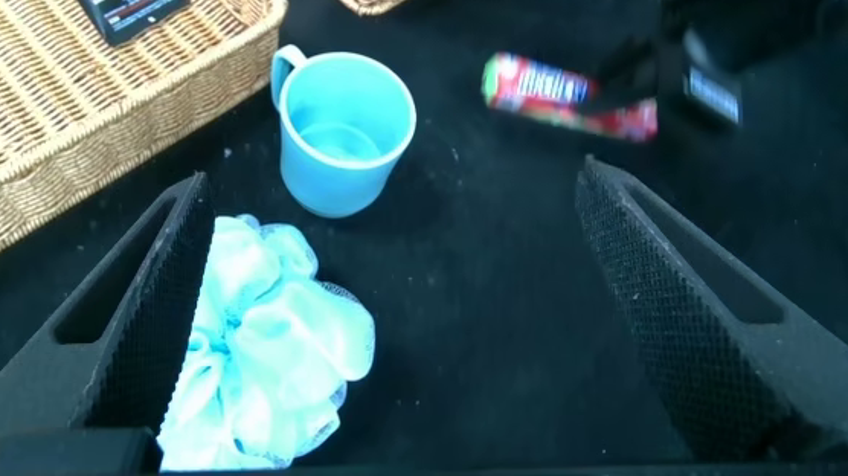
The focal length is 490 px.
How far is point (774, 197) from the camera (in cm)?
42.7
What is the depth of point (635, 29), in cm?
49.0
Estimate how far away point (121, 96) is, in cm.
35.6
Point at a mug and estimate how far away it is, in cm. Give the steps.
Pixel: (342, 96)
Endpoints: (343, 54), (343, 215)
Apparent size = 215 - 54 = 161 px
Real size ~ 10.5 cm
Depth = focal length * real size / apparent size = 490 * 10.5 / 161 = 32.0 cm
